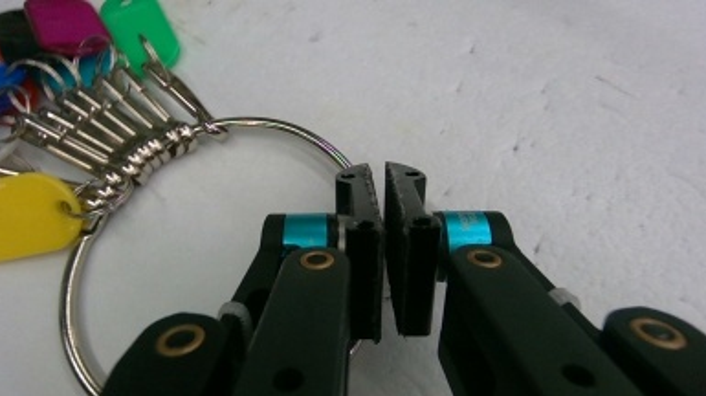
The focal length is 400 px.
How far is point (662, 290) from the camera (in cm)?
10.3
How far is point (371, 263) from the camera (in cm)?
8.0
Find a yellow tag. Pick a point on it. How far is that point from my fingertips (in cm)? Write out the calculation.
Where the fingertips would meet: pixel (376, 242), depth ≈ 11.2 cm
Yellow tag: pixel (13, 222), depth ≈ 10.5 cm
Forward = object depth − fingertip depth = 10.5 − 11.2 = -0.7 cm
Right of the fingertips ≈ -9.7 cm
Down from the fingertips ≈ -0.6 cm
Total distance = √(forward² + right² + down²) = √((-0.7)² + (-9.7)² + (-0.6)²) = 9.7 cm
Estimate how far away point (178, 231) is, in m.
0.112
